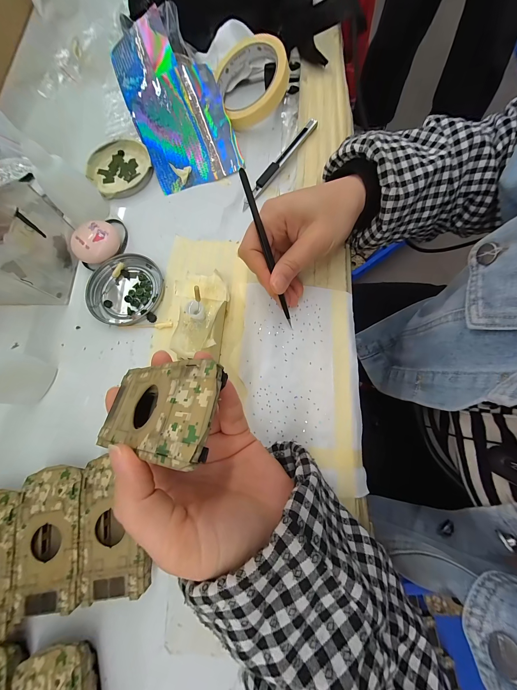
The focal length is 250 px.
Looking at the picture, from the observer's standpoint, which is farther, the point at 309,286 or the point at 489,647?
the point at 309,286

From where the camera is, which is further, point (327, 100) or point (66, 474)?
point (327, 100)

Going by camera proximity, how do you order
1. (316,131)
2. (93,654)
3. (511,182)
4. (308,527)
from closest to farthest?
(308,527) → (93,654) → (511,182) → (316,131)

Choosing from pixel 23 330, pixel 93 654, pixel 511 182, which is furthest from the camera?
pixel 23 330

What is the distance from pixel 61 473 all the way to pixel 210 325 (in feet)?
0.566

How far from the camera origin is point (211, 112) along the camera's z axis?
29.3 cm

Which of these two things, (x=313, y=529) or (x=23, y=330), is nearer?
(x=313, y=529)

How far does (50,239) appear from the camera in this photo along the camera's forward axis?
25.4 cm

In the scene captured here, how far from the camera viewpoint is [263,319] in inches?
9.85

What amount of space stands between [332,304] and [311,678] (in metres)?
0.237

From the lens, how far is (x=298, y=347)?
24.1 cm

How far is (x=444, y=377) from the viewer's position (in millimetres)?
230

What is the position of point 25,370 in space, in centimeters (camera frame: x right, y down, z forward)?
(-20.5, 2.3, 22.1)

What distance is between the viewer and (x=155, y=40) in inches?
10.94

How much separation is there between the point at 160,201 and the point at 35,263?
14.5cm

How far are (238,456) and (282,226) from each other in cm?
18.1

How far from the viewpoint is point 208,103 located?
0.289 meters

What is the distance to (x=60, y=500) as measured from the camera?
0.651ft

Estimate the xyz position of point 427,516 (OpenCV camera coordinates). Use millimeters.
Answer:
(177, 180, 263)

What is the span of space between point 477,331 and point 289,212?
0.176 m

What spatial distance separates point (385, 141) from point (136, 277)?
0.264 metres

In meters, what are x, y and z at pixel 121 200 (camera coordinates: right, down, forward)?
(-0.162, -0.171, 0.296)

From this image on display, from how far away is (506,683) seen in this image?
12.6cm
